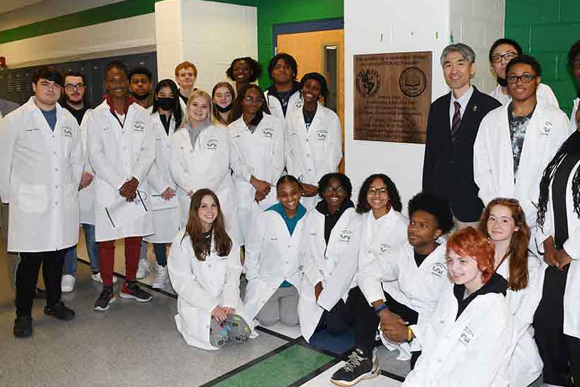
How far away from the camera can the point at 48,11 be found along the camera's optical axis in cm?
756

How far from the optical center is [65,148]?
3.28 metres

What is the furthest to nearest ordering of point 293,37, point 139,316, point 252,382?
point 293,37 > point 139,316 > point 252,382

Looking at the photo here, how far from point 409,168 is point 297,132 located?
840 millimetres

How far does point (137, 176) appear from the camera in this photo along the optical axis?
3.75 metres

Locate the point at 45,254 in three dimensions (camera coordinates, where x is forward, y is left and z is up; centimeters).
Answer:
(332, 155, -38)

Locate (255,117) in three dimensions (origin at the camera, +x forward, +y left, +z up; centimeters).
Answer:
(381, 25, 56)

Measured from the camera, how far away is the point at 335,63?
5.17 m

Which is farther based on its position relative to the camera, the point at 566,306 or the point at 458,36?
the point at 458,36

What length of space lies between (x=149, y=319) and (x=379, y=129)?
6.84ft

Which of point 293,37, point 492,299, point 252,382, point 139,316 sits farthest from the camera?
point 293,37

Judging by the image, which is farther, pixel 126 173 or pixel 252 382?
pixel 126 173

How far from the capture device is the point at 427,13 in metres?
3.49

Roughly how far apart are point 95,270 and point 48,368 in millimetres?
1507

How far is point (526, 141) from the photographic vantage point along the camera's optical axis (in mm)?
2543

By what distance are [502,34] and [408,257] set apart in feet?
7.92

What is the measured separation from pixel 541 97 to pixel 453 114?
1.76 feet

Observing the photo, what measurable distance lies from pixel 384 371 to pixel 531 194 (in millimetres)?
1160

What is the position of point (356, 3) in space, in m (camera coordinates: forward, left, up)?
(3.82, -0.49, 1.39)

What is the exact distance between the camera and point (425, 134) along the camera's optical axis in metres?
3.63

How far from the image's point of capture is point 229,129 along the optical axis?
389 centimetres

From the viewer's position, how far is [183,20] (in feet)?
17.0
